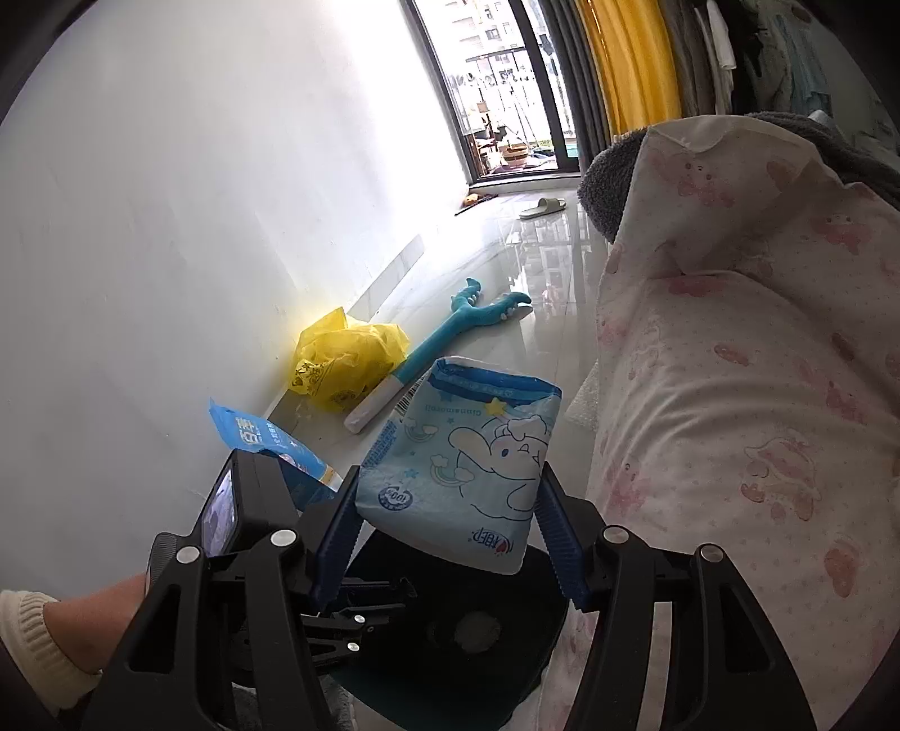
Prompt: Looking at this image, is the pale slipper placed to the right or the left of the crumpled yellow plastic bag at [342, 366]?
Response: right

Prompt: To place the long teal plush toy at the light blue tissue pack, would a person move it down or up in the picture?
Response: down

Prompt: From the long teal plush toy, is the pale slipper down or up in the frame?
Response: up

